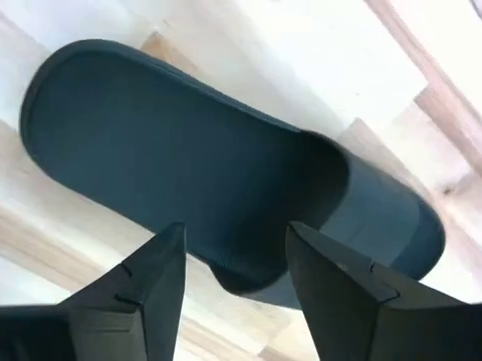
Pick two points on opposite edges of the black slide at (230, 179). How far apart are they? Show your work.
Physical size: about 9.3 cm
Edge pixels: (195, 255), (261, 113)
Apparent size = sqrt((261 - 195)^2 + (255 - 113)^2) = 157 px
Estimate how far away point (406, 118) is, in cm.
20.3
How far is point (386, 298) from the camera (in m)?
0.06
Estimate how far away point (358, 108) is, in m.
0.20
